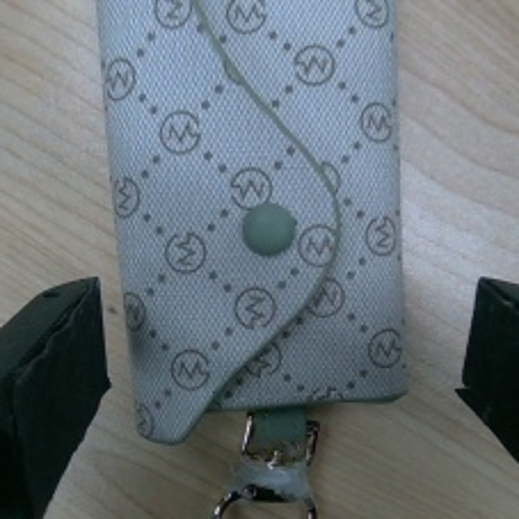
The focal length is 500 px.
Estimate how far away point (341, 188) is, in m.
0.105
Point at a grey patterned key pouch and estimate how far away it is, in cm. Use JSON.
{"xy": [257, 206], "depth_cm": 10.1}
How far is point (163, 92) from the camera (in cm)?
10.1
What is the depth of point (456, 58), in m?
0.122
